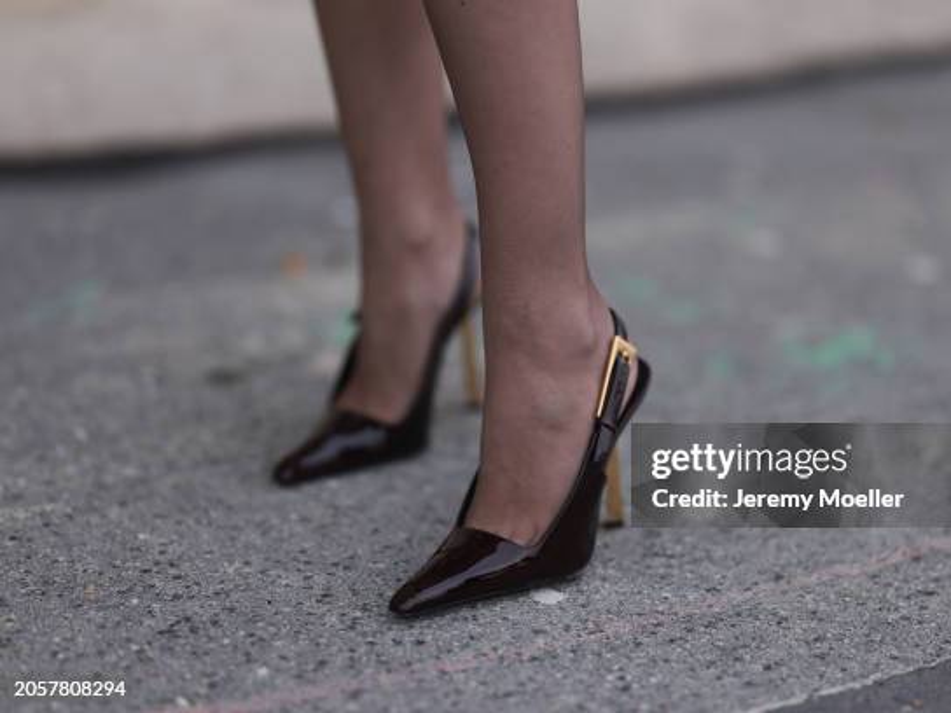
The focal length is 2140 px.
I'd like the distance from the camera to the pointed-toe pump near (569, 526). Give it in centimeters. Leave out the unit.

129

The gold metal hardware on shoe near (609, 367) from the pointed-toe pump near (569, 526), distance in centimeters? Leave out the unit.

10

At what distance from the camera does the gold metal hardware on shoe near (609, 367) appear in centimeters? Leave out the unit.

130

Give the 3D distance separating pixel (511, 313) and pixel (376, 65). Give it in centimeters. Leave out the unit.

25

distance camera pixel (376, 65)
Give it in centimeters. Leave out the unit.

143

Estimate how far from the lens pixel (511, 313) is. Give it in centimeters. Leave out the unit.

127

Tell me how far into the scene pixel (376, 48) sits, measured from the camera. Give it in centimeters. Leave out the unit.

142

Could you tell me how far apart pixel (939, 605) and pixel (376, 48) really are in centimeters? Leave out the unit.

51

